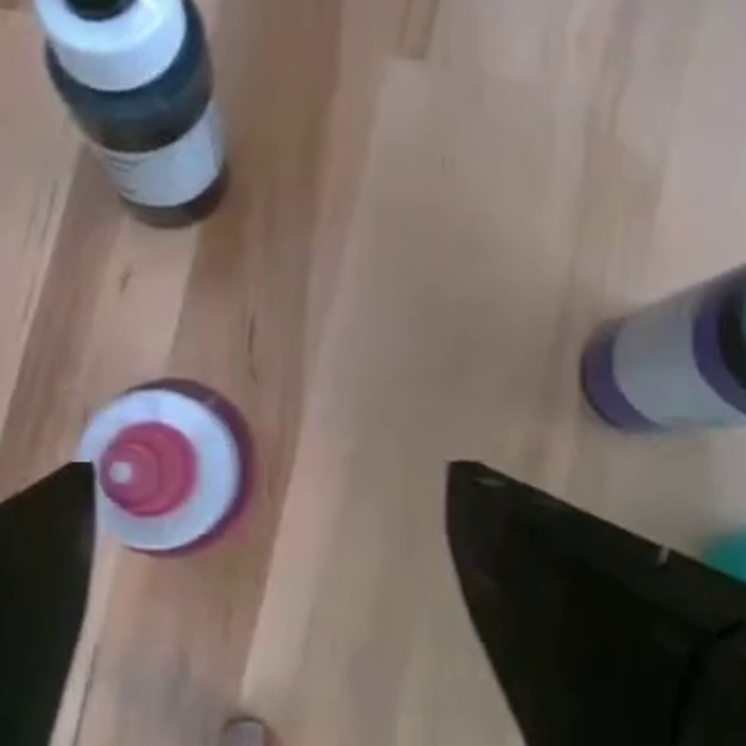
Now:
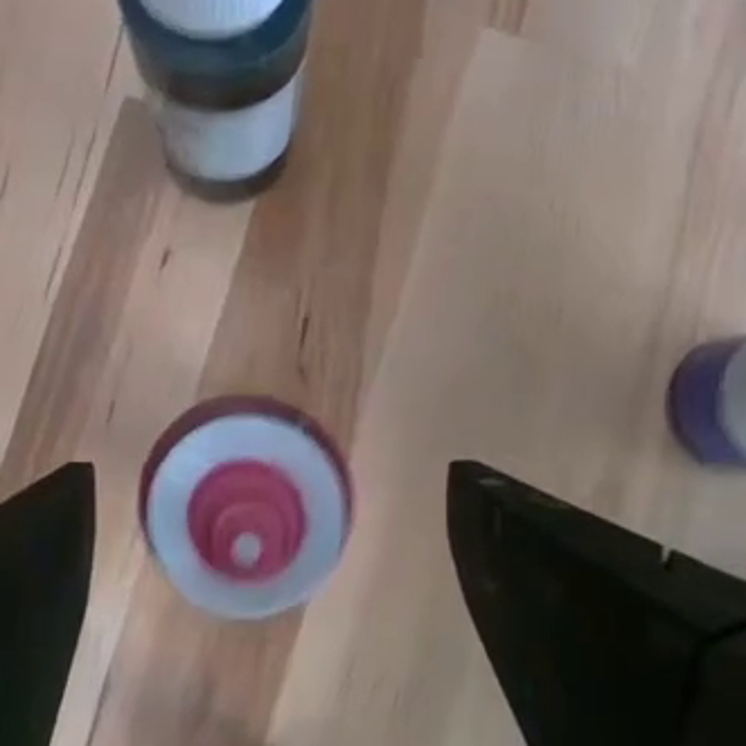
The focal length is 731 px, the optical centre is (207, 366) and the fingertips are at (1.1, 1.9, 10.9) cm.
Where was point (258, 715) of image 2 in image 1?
[230, 679]
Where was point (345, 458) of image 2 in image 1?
[294, 444]
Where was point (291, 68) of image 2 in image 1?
[196, 112]
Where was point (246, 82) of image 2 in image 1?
[161, 126]
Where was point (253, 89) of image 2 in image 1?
[168, 131]
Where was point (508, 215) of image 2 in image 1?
[426, 217]
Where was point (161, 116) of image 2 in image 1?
[102, 159]
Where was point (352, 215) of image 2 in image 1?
[287, 230]
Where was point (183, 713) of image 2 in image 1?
[164, 682]
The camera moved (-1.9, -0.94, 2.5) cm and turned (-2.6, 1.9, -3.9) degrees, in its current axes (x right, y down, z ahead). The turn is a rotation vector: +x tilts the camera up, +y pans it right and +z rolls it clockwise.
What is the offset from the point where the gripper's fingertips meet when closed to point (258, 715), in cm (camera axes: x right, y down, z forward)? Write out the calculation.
Same point in image 1: (230, 679)
Lens distortion: small
Corrected for the turn = (230, 679) rotated by (2.6, -1.9, 3.9) degrees = (186, 640)
Parallax in y = 640 - 715 = -75 px
Pixels from centre = 640 - 366 = 274 px
Depth = (focal length * move down - pixels from centre * move ahead) / parallax = (731 * (-0.94) - 274 * 2.5) / (-75) = (-687.14 - 685) / (-75) = -1372.14 / (-75) = 18.3 cm
Right of the camera = (x - centre x) * depth / focal length = (258 - 207) * 18.3 / 731 = 1.3 cm
Down from the camera = (y - centre y) * depth / focal length = (715 - 366) * 18.3 / 731 = 8.7 cm
From the fingertips = (right, down, depth) - fingertips = (1.3, 8.7, 18.3) - (1.1, 1.9, 10.9) = (0.2, 6.8, 7.4) cm
Between the fingers? no
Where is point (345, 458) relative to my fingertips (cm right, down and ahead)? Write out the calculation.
Same point in image 1: (294, 444)
Lens distortion: small
Corrected for the turn = (294, 444) rotated by (2.6, -1.9, 3.9) degrees = (265, 415)
Parallax in x = 265 - 345 = -80 px
Pixels from centre = 265 - 207 = 58 px
Depth = (focal length * move right - pixels from centre * move ahead) / parallax = (731 * (-1.9) - 58 * 2.5) / (-80) = (-1388.9 - 145) / (-80) = -1533.9 / (-80) = 19.2 cm
Right of the camera = (x - centre x) * depth / focal length = (345 - 207) * 19.2 / 731 = 3.6 cm
Down from the camera = (y - centre y) * depth / focal length = (458 - 366) * 19.2 / 731 = 2.4 cm
From the fingertips = (right, down, depth) - fingertips = (3.6, 2.4, 19.2) - (1.1, 1.9, 10.9) = (2.5, 0.5, 8.3) cm
Between the fingers? no
